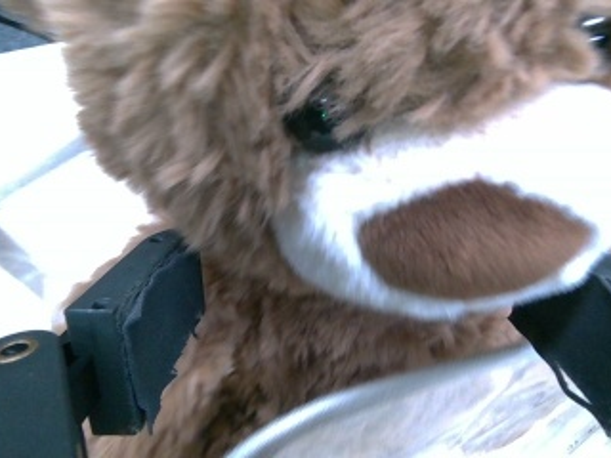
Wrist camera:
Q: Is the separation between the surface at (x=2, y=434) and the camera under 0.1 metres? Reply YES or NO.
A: YES
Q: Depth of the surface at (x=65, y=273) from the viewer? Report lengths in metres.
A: ~0.266 metres
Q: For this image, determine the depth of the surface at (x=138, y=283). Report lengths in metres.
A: ~0.073 metres
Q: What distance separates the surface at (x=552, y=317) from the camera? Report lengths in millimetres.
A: ~83 millimetres
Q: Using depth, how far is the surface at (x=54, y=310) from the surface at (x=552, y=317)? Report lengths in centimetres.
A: ~26.7 centimetres
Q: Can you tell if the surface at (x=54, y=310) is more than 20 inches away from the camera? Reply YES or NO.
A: NO
